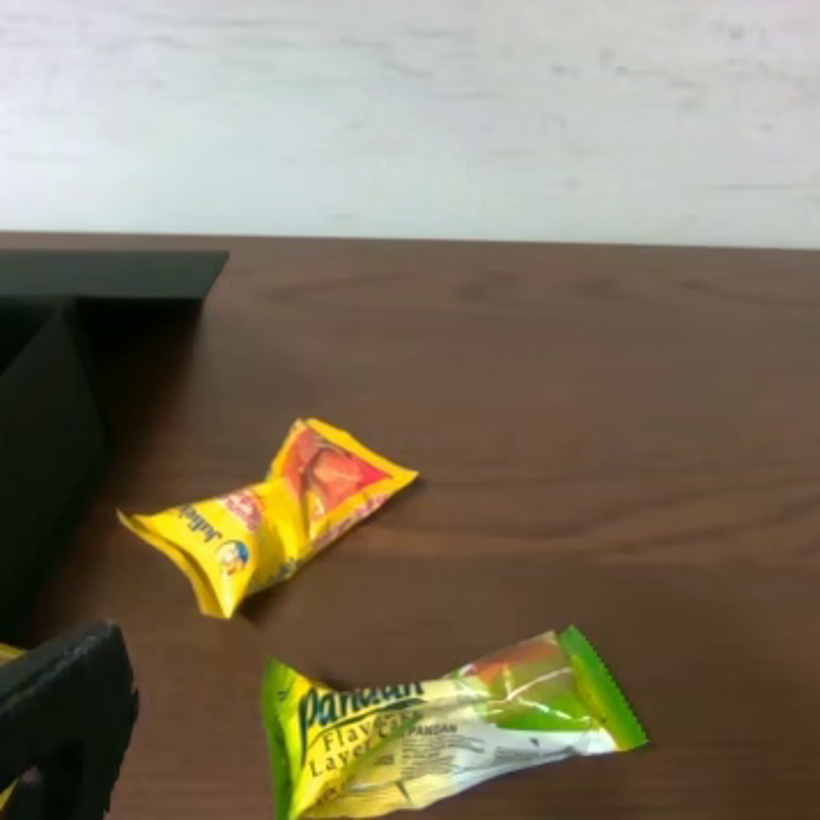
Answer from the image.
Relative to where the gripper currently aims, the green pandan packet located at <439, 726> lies 1.4 centimeters left and 12.5 centimeters down.
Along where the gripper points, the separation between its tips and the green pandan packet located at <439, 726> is 10.5 centimeters.
